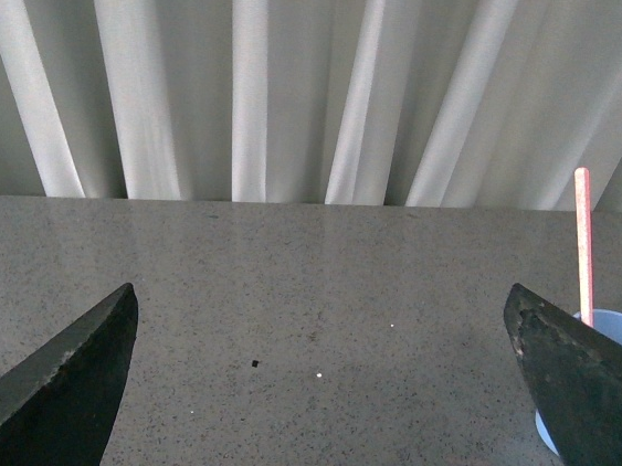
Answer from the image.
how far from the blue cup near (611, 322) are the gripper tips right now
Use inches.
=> 13.1
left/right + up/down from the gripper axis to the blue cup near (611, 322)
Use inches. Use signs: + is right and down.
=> [9.4, 6.5]
